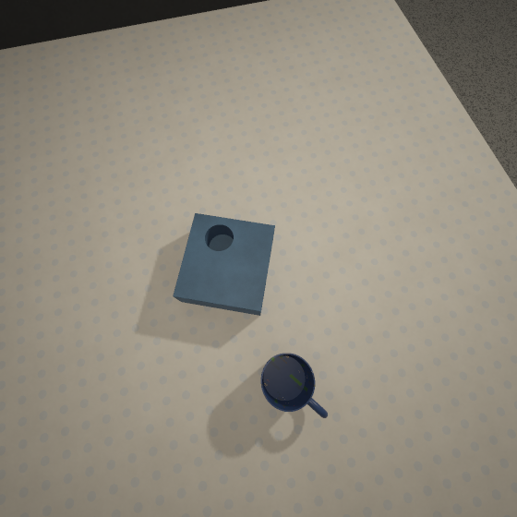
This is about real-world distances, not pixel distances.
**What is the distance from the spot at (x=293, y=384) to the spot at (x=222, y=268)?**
roughly 201mm

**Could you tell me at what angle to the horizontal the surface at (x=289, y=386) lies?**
roughly 0 deg

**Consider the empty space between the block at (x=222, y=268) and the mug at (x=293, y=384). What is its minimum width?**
roughly 62mm

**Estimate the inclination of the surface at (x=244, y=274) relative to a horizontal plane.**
roughly 0 deg

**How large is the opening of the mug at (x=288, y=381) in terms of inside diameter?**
roughly 67mm

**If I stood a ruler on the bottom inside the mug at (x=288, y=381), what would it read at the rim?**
roughly 56mm

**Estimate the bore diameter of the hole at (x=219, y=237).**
roughly 44mm

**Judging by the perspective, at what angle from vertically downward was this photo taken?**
roughly 18 deg

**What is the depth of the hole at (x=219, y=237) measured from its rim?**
roughly 40mm

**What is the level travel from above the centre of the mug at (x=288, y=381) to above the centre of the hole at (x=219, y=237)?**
roughly 227mm

